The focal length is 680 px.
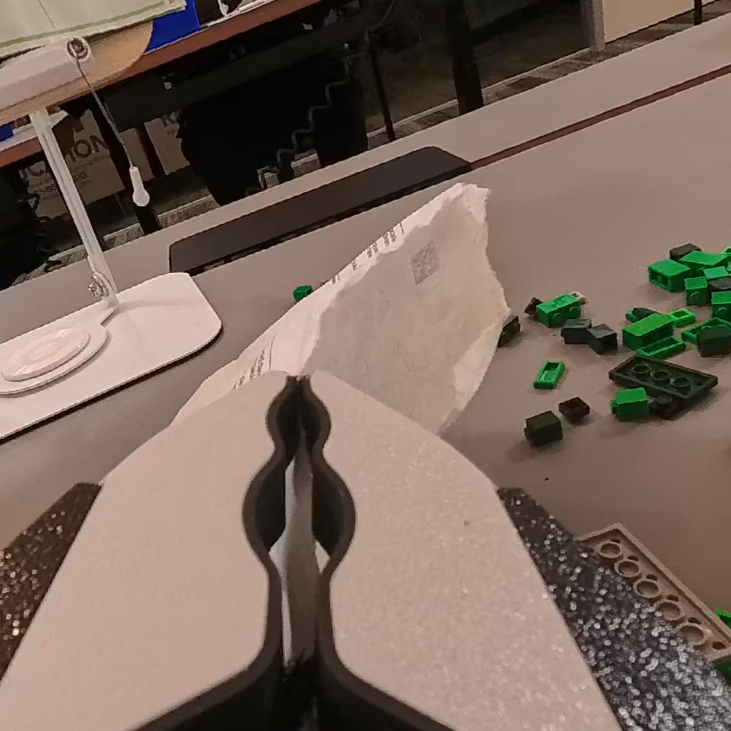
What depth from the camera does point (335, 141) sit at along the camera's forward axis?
2076mm

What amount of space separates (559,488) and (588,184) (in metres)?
0.285

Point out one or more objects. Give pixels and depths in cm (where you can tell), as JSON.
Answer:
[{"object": "white stand", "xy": [45, 370], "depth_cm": 41.5}, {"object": "torn white paper bag", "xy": [403, 310], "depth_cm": 15.7}, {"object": "grey plate", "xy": [657, 589]}]

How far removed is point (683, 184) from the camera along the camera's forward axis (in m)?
0.418

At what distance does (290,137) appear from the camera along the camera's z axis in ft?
5.737

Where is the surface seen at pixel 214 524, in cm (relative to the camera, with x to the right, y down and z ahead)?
(-2.0, 2.1, 8.6)

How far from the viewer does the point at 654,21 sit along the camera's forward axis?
4.216 meters

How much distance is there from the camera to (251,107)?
174.1 cm

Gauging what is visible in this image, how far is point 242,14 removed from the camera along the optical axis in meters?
1.563

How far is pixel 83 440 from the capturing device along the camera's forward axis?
34.4 centimetres

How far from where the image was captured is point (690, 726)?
66mm

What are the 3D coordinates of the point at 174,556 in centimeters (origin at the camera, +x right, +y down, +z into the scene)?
(-2.4, 2.4, 8.0)
